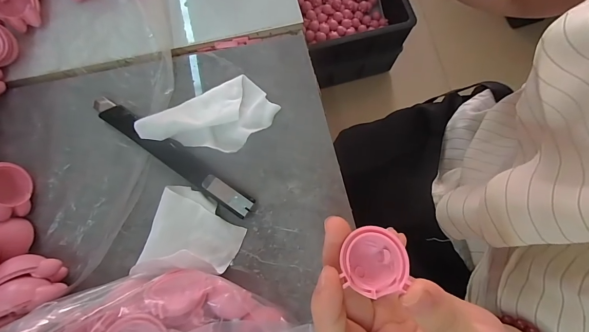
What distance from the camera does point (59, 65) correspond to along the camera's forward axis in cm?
22.3

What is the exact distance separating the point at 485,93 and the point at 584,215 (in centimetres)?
23.9

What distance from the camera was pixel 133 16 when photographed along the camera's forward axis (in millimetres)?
233

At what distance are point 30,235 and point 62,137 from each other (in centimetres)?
6.6

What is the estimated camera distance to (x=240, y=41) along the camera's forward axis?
0.772ft

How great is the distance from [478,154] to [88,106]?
351 millimetres

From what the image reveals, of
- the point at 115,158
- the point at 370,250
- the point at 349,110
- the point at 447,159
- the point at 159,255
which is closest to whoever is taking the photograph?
the point at 370,250

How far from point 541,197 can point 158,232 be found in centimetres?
23.3

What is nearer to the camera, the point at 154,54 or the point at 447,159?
the point at 154,54

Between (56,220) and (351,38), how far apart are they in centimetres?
82.4

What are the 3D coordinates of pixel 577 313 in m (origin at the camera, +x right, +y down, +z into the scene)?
(0.174, 0.091, 0.188)

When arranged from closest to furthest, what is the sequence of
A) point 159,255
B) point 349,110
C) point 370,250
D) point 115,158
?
point 370,250
point 159,255
point 115,158
point 349,110

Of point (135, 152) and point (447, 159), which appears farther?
point (447, 159)

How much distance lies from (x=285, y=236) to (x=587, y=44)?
0.21 metres

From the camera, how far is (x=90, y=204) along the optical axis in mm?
202

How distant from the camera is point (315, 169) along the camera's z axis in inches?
8.32

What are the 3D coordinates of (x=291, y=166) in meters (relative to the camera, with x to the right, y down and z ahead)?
(-0.002, 0.000, 0.211)

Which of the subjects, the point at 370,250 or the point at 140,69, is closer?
the point at 370,250

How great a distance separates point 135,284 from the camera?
0.17m

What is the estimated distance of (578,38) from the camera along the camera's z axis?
0.17 meters

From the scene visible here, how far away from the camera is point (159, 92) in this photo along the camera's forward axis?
0.22 metres

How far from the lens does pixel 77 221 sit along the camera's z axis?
0.20 m

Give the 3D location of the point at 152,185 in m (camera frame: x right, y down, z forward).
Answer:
(-0.095, 0.013, 0.205)
